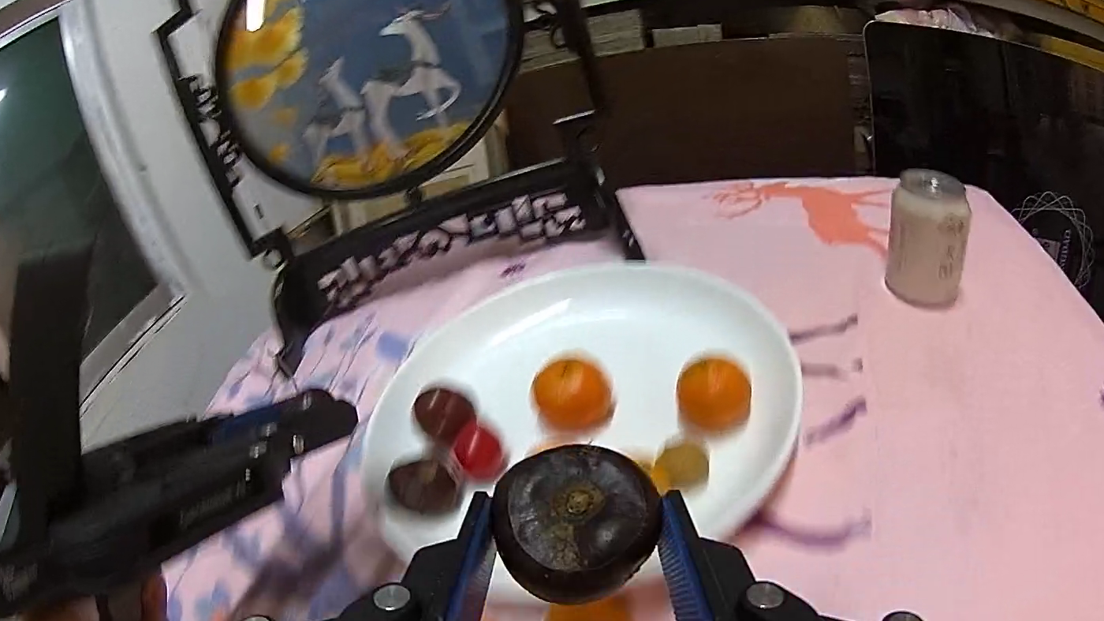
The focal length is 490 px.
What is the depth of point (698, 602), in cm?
7.7
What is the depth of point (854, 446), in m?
0.229
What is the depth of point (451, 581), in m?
0.080
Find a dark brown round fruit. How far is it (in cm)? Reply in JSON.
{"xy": [575, 521], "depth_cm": 10.6}
